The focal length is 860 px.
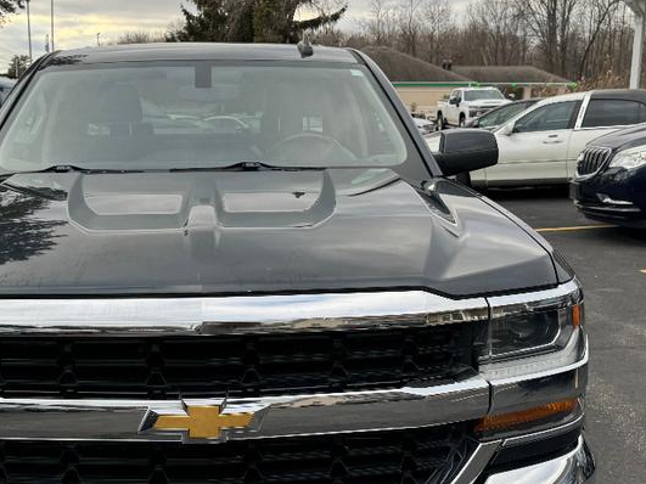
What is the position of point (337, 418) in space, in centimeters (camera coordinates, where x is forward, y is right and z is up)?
(186, 3, -38)

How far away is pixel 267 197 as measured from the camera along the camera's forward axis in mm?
2553

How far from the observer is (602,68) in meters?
74.6

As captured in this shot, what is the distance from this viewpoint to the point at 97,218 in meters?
2.28

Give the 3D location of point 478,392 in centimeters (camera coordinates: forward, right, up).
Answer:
(195, 34, -34)

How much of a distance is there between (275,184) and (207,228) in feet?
2.20

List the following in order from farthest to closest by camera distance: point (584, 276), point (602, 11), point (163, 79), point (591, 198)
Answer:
1. point (602, 11)
2. point (591, 198)
3. point (584, 276)
4. point (163, 79)

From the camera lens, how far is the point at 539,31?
83283mm

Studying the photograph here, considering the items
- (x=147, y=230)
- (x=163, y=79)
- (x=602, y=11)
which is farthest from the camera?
(x=602, y=11)

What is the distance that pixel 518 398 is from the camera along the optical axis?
2002 millimetres

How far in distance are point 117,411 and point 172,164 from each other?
57.6 inches

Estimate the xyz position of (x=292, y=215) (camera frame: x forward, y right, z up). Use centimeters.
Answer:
(233, -8, 7)

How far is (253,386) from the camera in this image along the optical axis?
1.85 meters

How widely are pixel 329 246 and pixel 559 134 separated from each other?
11679 millimetres

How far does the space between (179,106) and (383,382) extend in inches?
73.7

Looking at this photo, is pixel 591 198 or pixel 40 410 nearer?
pixel 40 410

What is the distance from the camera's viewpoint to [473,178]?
13.9m

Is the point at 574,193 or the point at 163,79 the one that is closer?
the point at 163,79

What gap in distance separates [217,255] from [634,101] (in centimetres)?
1232

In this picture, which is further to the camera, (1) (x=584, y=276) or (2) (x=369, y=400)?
(1) (x=584, y=276)

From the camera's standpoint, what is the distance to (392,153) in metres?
3.33

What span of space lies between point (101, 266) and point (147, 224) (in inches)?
12.2

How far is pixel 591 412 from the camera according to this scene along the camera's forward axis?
15.1ft
